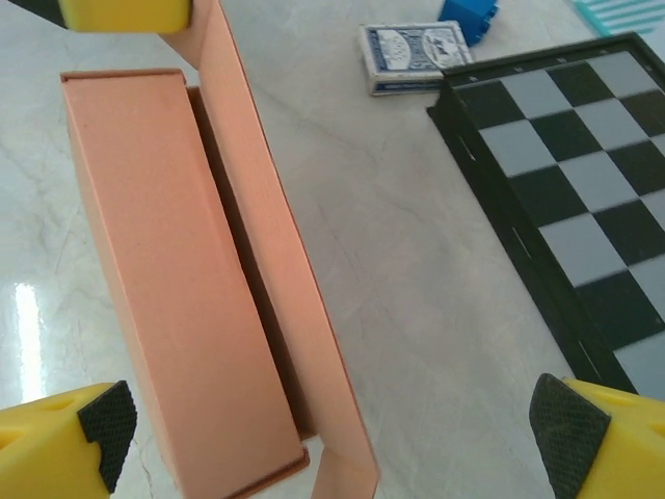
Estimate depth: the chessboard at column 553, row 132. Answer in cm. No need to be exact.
It's 28 cm away.

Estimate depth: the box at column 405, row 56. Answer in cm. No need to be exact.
It's 33 cm away.

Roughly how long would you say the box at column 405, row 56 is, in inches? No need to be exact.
About 4 in.

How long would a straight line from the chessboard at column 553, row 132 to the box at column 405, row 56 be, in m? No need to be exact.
~0.13 m

